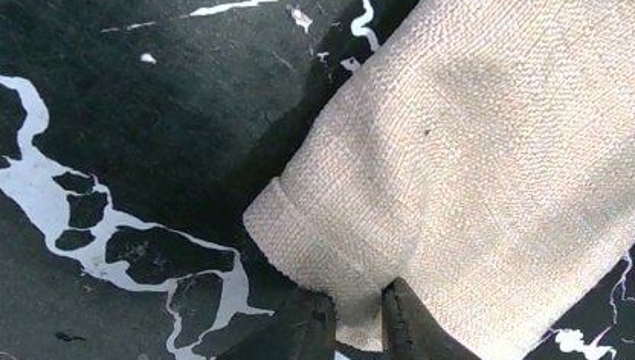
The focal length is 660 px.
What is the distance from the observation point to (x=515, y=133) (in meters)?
0.124

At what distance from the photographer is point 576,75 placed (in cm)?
12.1

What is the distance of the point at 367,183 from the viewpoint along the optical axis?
123mm

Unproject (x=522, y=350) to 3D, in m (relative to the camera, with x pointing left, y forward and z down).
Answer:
(-0.050, 0.157, 0.042)

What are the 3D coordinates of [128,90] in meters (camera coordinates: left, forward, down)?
(0.032, 0.118, -0.015)

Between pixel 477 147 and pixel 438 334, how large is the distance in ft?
0.131

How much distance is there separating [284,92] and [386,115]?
0.022 metres

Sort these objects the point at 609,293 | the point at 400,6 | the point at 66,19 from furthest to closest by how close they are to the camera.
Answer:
the point at 609,293 → the point at 400,6 → the point at 66,19

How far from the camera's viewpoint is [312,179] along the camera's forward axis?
0.123m

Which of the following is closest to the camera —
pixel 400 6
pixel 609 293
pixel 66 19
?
pixel 66 19

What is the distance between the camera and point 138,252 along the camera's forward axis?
0.132 metres

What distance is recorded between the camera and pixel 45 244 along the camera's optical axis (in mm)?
124

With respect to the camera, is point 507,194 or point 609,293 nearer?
point 507,194

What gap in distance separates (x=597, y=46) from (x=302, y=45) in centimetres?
5.5

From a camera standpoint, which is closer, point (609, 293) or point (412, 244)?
point (412, 244)

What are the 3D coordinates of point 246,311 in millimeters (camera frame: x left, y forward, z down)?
(16, 148, 30)

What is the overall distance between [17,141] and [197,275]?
0.145 ft

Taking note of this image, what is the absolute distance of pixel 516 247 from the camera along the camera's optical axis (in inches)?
5.45

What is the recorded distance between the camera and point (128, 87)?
0.117 meters

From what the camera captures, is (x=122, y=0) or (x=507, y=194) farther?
(x=507, y=194)

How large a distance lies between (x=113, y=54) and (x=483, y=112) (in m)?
0.066

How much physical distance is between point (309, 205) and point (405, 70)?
0.100ft

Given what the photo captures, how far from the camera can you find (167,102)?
121 millimetres
